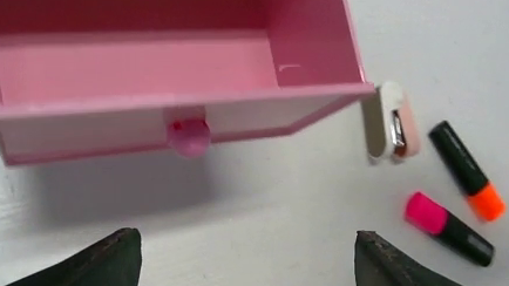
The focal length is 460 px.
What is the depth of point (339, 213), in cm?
37.4
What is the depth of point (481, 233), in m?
0.444
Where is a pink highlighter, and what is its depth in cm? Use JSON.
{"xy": [426, 213], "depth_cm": 39.7}
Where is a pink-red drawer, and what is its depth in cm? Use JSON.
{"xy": [121, 25], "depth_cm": 22.7}
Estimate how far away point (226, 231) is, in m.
0.329
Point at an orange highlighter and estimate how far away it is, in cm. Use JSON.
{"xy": [483, 196], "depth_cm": 43.3}
